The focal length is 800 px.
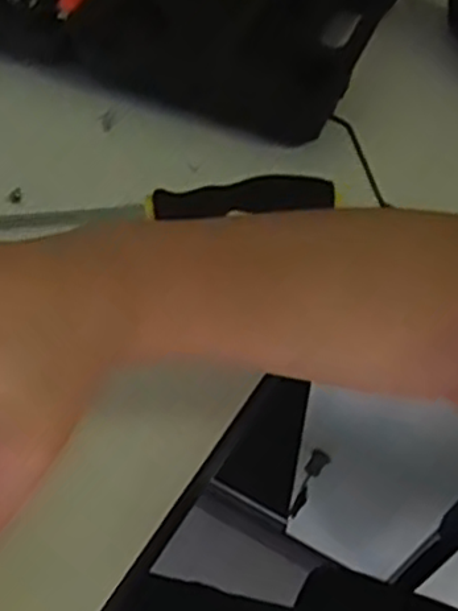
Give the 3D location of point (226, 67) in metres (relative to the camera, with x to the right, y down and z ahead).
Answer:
(-0.001, -0.155, 0.559)

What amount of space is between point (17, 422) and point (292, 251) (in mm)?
129

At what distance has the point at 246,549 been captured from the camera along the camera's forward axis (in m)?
1.115

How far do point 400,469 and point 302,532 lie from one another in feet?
0.857

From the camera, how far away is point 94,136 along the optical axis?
1.726ft

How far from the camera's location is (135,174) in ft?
1.680

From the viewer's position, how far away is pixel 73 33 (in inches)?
20.91

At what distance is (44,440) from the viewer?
0.222m

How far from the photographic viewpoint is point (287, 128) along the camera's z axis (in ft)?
1.746

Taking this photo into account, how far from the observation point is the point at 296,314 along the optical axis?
0.296 m

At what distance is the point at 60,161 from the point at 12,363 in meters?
0.347

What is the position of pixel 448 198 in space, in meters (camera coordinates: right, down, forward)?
(0.151, -0.072, 0.563)

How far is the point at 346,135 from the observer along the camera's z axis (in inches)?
20.10

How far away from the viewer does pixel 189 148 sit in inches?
19.97

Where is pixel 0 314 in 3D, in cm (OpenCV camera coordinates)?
(-6.1, 0.3, 21.7)

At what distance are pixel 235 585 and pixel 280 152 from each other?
30.80 inches
